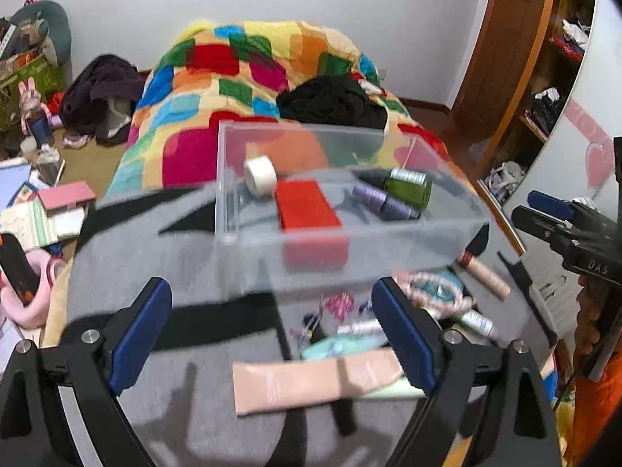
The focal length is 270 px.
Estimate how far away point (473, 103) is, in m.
1.724
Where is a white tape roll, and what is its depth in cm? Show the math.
Pixel: (260, 172)
Edge pixels: (255, 156), (265, 196)
Size in the image = sqrt((265 - 255)^2 + (196 - 156)^2) = 41 px
Actual size ≈ 4.4 cm
Distance from the camera = focal length * actual size / size in the image = 270 * 4.4 / 41 = 29.0 cm
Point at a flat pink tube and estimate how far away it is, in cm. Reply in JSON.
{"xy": [316, 380], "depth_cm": 14.1}
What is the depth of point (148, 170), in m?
0.425
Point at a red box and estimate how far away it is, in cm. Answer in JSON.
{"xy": [307, 211], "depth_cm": 26.4}
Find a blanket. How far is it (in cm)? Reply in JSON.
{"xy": [184, 257], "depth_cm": 22.6}
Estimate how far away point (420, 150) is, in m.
0.308
